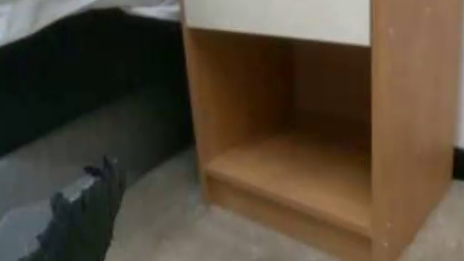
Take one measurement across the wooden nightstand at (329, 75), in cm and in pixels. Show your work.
True size ≈ 49.0 cm
Opposite edges: (190, 93), (458, 60)
Size in pixels = √((458 − 190)² + (93 − 60)²) = 270 px
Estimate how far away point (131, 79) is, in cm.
87.2
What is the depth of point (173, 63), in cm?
94.7
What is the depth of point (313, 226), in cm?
78.0
